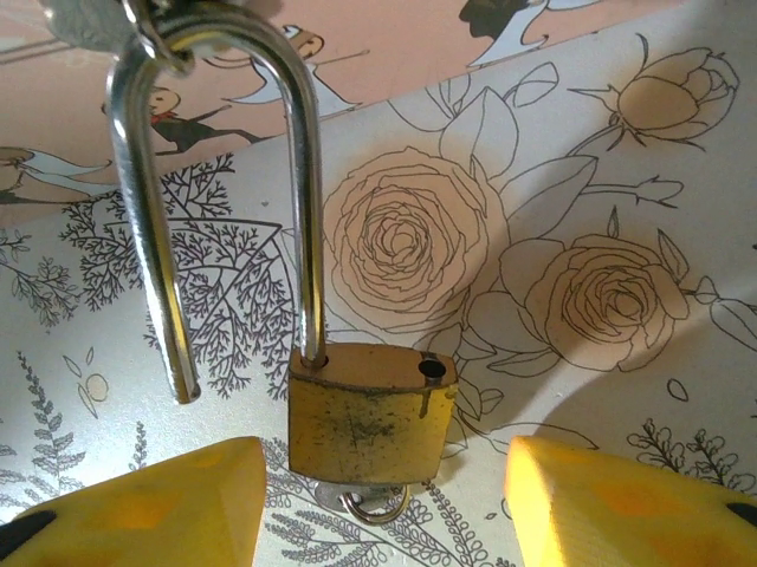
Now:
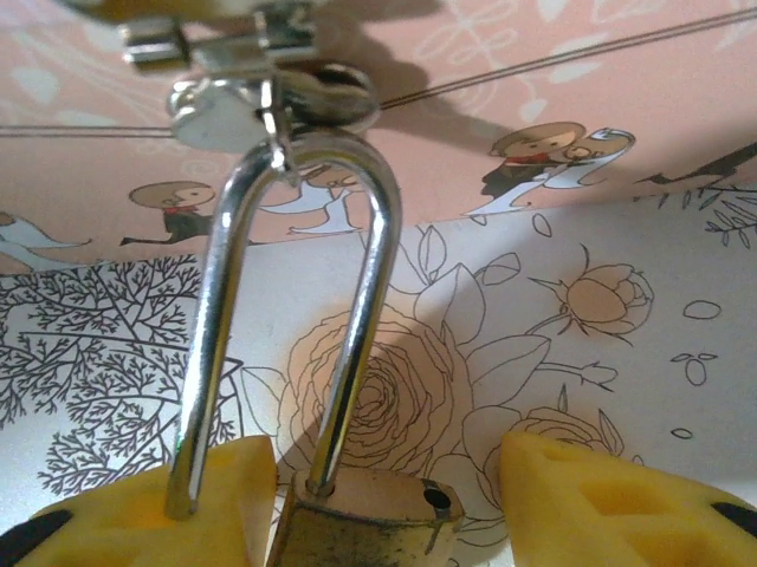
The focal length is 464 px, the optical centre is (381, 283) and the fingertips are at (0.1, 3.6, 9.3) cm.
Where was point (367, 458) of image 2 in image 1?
[406, 302]
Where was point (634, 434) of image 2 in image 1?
[703, 252]
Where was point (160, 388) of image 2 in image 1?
[217, 257]
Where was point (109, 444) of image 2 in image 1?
[188, 309]
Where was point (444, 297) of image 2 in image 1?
[471, 128]
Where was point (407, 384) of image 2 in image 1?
[439, 226]
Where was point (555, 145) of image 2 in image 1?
out of view
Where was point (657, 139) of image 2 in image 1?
out of view
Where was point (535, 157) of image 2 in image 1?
out of view
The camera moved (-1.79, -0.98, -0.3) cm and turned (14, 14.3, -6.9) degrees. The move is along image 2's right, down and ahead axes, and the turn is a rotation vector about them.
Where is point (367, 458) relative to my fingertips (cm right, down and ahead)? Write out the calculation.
Same point in image 1: (406, 302)
Lens distortion: small
Corrected for the turn = (406, 302) rotated by (-14, -14.3, 6.9) degrees = (277, 417)
Shift in x = 277 - 367 = -90 px
Pixels from centre = 277 - 381 = -104 px
Depth = (focal length × move right - pixels from centre × move ahead) / shift = (464 × (-1.79) - (-104) × (-0.3)) / (-90) = (-830.56 - 31.2) / (-90) = -861.76 / (-90) = 9.6 cm
Right of the camera = (x - centre x) × depth / focal length = (367 - 381) × 9.6 / 464 = -0.3 cm
Down from the camera = (y - centre y) × depth / focal length = (458 - 283) × 9.6 / 464 = 3.6 cm
Offset = (right, down, depth) - fingertips = (-0.3, 3.6, 9.6) - (0.1, 3.6, 9.3) = (-0.4, 0.0, 0.3) cm
Between the fingers? yes
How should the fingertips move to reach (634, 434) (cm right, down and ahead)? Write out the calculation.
Same point in image 1: (703, 252)
Lens distortion: small
Corrected for the turn = (703, 252) rotated by (-14, -14.3, 6.9) degrees = (554, 392)
Shift in x = 554 - 634 = -80 px
Pixels from centre = 554 - 381 = 173 px
Depth = (focal length × move right - pixels from centre × move ahead) / shift = (464 × (-1.79) - 173 × (-0.3)) / (-80) = (-830.56 - (-51.9)) / (-80) = -778.66 / (-80) = 9.7 cm
Right of the camera = (x - centre x) × depth / focal length = (634 - 381) × 9.7 / 464 = 5.3 cm
Down from the camera = (y - centre y) × depth / focal length = (434 - 283) × 9.7 / 464 = 3.2 cm
Offset = (right, down, depth) - fingertips = (5.3, 3.2, 9.7) - (0.1, 3.6, 9.3) = (5.2, -0.4, 0.4) cm
Between the fingers? no
